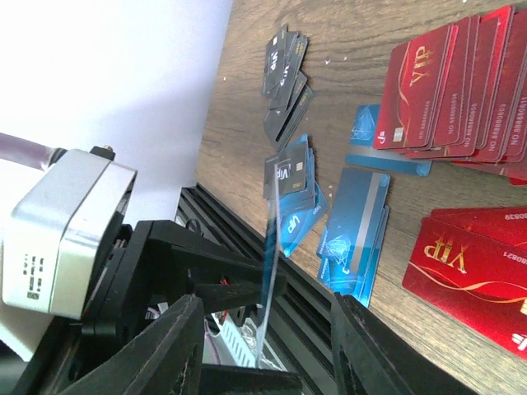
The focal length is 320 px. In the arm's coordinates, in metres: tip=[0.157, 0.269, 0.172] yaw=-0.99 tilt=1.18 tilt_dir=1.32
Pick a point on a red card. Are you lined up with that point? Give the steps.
Red card: at (471, 275)
Going straight down, the gripper lands at: (516, 309)
Offset right in the image ~ -0.019 m
Offset up in the image ~ 0.018 m
Image right, in the arm's axes = (cos(yaw), sin(yaw)) = (cos(-0.99), sin(-0.99)) = (0.549, -0.836)
Image up, in the arm's axes = (-sin(yaw), cos(yaw)) = (0.836, 0.549)
Move = offset right * image right + offset up * image up = -0.019 * (0.549, -0.836) + 0.018 * (0.836, 0.549) = (0.005, 0.026) m
Goal = tip + move = (0.157, 0.269) + (0.005, 0.026) = (0.162, 0.295) m
Distance to move = sqrt(0.005**2 + 0.026**2) = 0.026 m
Lined up (within 0.02 m)? 0.026 >= 0.02, so no
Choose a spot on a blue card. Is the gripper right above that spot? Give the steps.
Blue card: at (297, 224)
Going straight down, the gripper lands at: (516, 309)
Offset right in the image ~ -0.187 m
Offset up in the image ~ 0.085 m
Image right, in the arm's axes = (cos(yaw), sin(yaw)) = (cos(-0.99), sin(-0.99)) = (0.549, -0.836)
Image up, in the arm's axes = (-sin(yaw), cos(yaw)) = (0.836, 0.549)
Move = offset right * image right + offset up * image up = -0.187 * (0.549, -0.836) + 0.085 * (0.836, 0.549) = (-0.032, 0.203) m
Goal = tip + move = (0.157, 0.269) + (-0.032, 0.203) = (0.125, 0.472) m
Distance to move = sqrt((-0.032)**2 + 0.203**2) = 0.206 m
Lined up (within 0.02 m)? 0.206 >= 0.02, so no
